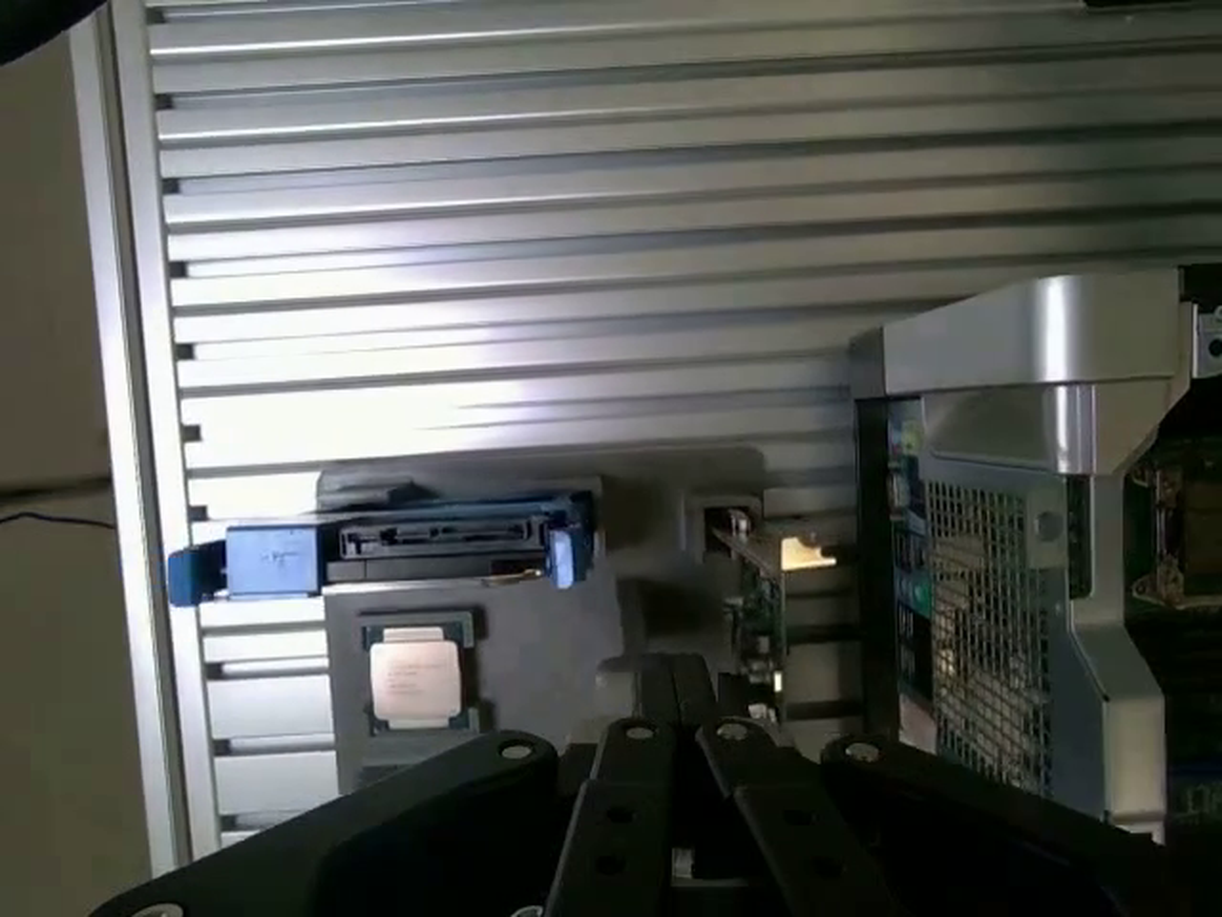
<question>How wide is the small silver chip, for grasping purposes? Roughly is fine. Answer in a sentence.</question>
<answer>The small silver chip is roughly 4cm across.</answer>
